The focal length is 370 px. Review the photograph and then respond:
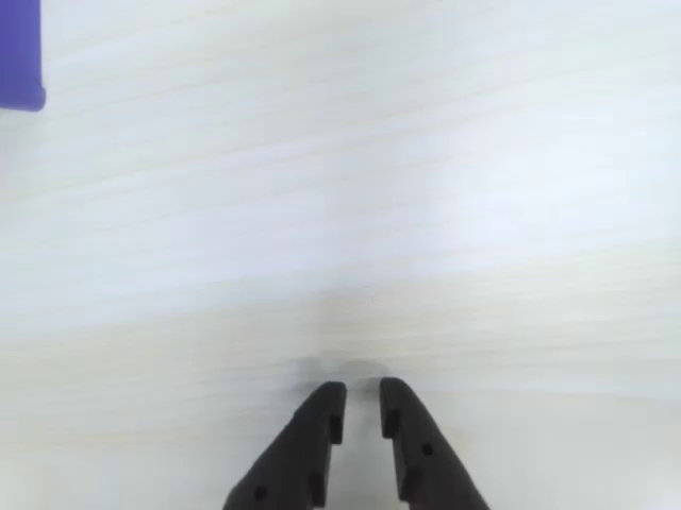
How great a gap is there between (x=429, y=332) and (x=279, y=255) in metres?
0.06

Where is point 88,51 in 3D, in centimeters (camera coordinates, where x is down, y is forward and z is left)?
(-8.8, 14.3, 8.6)

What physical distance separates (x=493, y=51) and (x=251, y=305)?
0.12 metres

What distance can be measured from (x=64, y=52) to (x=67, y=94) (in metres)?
0.02

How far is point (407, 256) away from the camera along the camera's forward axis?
12.7 centimetres

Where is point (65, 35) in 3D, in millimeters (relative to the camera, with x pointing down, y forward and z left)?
(-97, 145, 97)

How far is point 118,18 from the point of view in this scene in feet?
0.46

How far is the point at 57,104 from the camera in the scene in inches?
5.74

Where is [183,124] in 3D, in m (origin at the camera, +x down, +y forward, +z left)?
(-0.058, 0.139, 0.048)

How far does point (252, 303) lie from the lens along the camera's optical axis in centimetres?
13.5

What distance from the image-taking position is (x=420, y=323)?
0.414ft

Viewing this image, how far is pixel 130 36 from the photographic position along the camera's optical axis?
0.460ft

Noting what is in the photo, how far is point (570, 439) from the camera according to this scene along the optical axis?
0.390 feet

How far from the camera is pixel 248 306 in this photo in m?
0.14

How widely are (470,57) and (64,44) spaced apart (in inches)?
6.04

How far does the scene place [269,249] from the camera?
0.439 ft
